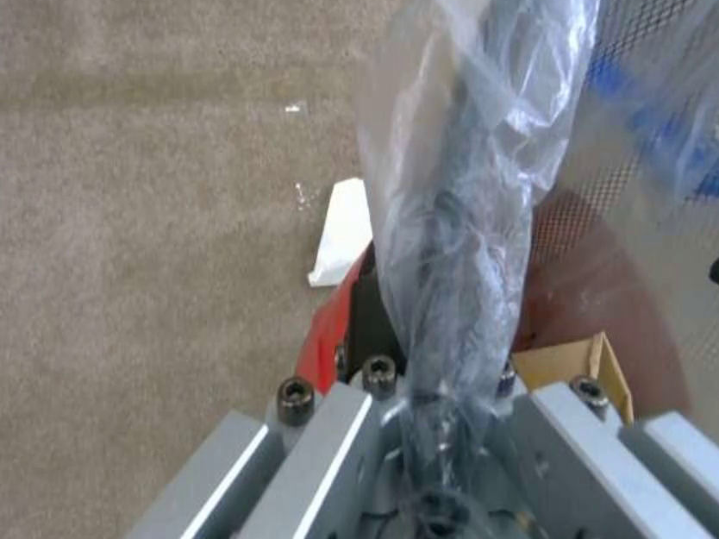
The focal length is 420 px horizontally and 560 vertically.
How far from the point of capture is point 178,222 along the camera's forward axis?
55.1 cm

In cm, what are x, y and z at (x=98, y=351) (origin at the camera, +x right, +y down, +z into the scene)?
(-29.7, 7.0, 48.6)

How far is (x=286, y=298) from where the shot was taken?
1.805 ft

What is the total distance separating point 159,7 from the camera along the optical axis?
2.137 feet

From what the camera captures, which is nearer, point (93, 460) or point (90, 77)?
point (93, 460)

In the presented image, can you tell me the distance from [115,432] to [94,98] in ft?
1.122

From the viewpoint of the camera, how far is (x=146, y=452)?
465 millimetres

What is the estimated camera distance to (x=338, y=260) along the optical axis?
537 millimetres

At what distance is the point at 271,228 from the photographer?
0.576m

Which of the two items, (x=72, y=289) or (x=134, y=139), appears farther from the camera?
(x=134, y=139)

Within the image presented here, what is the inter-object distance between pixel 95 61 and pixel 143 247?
233 mm

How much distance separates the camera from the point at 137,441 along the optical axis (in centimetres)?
46.6

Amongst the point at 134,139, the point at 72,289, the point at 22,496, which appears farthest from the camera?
the point at 134,139

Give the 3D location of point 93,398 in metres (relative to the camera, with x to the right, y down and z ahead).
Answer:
(-0.293, 0.107, 0.471)

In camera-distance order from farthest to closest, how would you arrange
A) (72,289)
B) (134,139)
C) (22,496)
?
(134,139) > (72,289) > (22,496)

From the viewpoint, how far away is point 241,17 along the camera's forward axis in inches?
26.70

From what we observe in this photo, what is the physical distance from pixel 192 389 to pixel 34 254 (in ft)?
0.728

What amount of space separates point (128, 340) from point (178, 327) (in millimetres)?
55

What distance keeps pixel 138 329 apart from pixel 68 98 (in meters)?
0.270

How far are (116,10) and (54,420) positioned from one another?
446 mm

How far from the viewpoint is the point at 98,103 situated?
1.902 ft

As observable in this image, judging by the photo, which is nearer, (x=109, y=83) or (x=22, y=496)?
(x=22, y=496)

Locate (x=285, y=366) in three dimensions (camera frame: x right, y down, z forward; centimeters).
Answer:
(-9.1, 9.0, 52.3)
